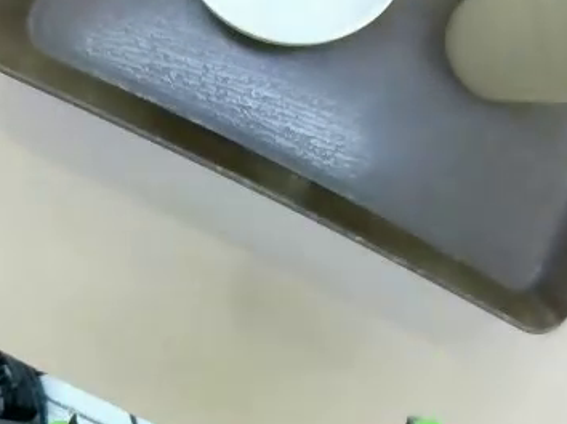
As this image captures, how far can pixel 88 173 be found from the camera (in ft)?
1.041

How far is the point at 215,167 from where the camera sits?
306mm

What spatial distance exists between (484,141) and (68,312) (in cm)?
27.0

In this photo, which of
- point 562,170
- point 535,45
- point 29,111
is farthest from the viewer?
point 562,170

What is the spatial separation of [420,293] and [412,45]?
0.148 metres

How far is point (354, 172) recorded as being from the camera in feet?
1.085

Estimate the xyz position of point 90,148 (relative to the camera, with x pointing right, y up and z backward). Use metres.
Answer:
(-0.108, 0.038, -0.316)

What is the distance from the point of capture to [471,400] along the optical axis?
1.182 feet

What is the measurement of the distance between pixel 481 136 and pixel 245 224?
151mm

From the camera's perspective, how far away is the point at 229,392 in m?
0.341

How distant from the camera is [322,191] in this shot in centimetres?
32.7

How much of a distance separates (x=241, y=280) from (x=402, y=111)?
0.446 feet

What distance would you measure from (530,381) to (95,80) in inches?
13.30

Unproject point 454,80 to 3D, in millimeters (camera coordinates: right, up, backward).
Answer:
(102, 79, -331)

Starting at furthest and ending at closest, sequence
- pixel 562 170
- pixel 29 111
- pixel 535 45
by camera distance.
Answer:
pixel 562 170 → pixel 29 111 → pixel 535 45

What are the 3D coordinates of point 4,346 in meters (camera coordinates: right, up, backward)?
(-0.172, -0.081, -0.322)

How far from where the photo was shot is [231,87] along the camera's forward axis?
31.7 centimetres

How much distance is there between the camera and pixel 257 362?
0.341 meters

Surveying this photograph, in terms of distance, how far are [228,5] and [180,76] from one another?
61 millimetres

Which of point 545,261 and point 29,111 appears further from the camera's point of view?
point 545,261

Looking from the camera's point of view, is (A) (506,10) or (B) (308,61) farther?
(B) (308,61)

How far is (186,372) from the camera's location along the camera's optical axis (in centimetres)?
33.7

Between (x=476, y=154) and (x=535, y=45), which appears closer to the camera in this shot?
(x=535, y=45)
